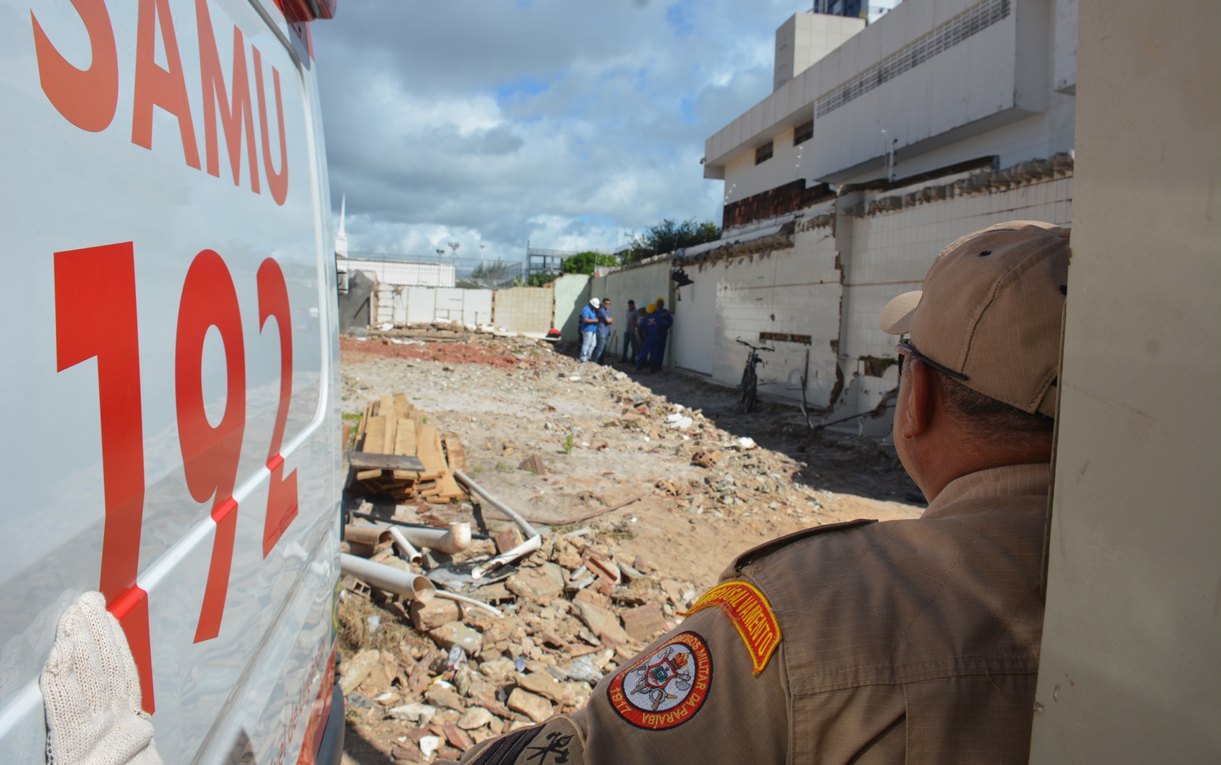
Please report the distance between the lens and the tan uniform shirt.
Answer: 68.0 cm
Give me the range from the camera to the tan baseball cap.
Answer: 76.6 cm
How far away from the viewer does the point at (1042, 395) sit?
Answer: 75.3 cm
